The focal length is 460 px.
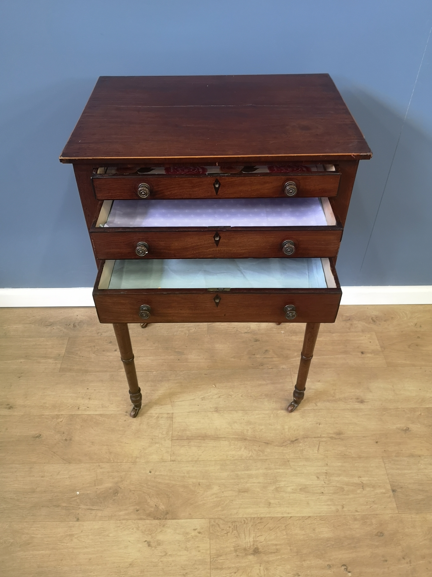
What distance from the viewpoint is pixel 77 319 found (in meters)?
1.85

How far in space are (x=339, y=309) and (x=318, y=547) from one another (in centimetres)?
89

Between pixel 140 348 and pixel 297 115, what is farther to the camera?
pixel 140 348

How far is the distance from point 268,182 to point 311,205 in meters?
0.19

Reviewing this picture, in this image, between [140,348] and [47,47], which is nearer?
[47,47]

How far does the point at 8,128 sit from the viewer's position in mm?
1428

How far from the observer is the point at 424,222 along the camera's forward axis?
167 cm

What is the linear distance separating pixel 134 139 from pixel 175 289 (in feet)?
1.20

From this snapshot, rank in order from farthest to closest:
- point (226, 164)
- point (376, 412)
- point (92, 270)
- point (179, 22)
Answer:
point (92, 270), point (376, 412), point (179, 22), point (226, 164)

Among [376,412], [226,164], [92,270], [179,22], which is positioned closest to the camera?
[226,164]

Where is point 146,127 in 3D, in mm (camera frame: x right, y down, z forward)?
(-167, -386, 1101)

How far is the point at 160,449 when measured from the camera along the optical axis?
1429 millimetres

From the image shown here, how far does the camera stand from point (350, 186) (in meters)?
1.11

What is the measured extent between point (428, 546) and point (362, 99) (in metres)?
1.28

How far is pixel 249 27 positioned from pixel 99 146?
1.89 feet

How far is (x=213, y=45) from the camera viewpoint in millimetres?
1293

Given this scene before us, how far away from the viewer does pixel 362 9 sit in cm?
124

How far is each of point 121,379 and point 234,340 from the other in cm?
44

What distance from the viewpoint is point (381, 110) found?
55.1 inches

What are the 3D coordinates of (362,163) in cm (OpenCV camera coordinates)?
(48, -41, 150)

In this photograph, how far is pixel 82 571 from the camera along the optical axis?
1.19 meters

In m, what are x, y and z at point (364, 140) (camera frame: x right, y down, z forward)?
(0.34, -0.34, 1.06)

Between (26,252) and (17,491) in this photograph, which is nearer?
(17,491)
